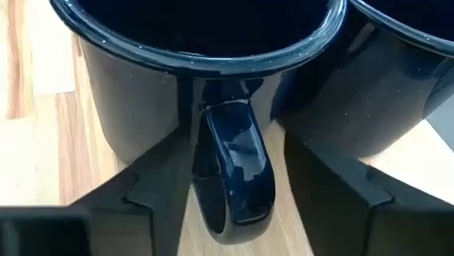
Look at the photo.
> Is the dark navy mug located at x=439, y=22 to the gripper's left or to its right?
The lateral correction needed for the dark navy mug located at x=439, y=22 is to the right.
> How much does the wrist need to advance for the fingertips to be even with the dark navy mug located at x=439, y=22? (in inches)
The axial distance from the jaws to the dark navy mug located at x=439, y=22 is 3 inches.
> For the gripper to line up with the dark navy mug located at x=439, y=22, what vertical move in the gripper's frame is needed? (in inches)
For the arm to point straight at the dark navy mug located at x=439, y=22, its up/down shift in the gripper's own frame is 1 inch up.
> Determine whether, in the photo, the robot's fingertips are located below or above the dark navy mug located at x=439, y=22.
In the photo, the robot's fingertips are below the dark navy mug located at x=439, y=22.
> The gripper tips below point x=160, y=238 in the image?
No.
